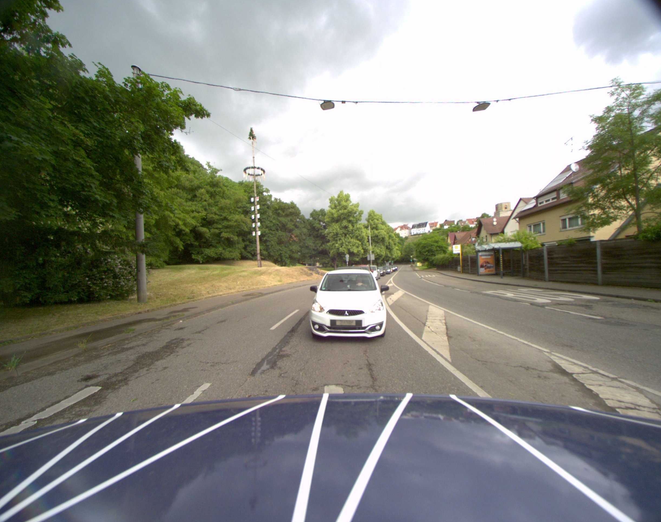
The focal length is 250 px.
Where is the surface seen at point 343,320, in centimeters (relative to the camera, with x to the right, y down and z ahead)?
(25, 115, 470)

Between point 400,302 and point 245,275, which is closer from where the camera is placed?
point 400,302

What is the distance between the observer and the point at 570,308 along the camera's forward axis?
8.38m

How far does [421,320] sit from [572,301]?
685 centimetres

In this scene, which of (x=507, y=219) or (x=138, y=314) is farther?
(x=507, y=219)

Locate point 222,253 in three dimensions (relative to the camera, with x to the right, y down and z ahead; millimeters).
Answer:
(-18805, -1200, 42601)

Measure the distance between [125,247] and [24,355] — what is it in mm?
3726

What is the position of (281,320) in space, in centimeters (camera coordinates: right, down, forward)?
(-158, 193, 782)

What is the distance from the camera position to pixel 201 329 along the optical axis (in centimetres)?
704

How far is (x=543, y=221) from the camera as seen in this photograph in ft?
91.3

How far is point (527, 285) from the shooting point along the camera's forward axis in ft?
46.2

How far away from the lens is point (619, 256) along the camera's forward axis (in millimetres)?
10732

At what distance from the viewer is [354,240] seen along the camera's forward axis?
1731 inches

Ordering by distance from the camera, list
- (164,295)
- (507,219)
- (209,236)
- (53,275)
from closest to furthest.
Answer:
1. (53,275)
2. (164,295)
3. (209,236)
4. (507,219)

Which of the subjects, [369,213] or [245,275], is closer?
[245,275]

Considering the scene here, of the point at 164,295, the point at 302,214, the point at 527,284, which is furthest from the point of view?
the point at 302,214

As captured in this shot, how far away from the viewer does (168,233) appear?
21.9m

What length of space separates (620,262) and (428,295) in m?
7.75

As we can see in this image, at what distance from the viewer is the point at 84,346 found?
4751 millimetres

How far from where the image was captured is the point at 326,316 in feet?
15.9

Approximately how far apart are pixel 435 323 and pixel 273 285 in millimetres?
15352

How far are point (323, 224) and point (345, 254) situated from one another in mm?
24073

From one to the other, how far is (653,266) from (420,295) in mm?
8486
